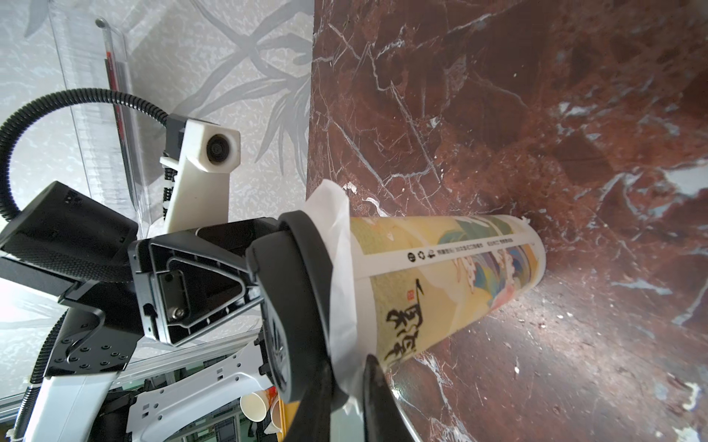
**In this image, which is closer: the surface at column 548, row 107 or the surface at column 419, row 157? Return JSON.**
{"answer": "surface at column 548, row 107"}

**In this image, which is closer: the surface at column 412, row 27 or the surface at column 188, row 178? Return JSON.**
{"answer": "surface at column 188, row 178"}

**In this image, which is closer: the surface at column 428, row 391 or the surface at column 599, row 406? Return JSON.**
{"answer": "surface at column 599, row 406"}

**How much distance lies between the surface at column 428, row 391 and the surface at column 412, row 27, point to point in centimetres? Return JSON.**
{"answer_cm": 38.6}

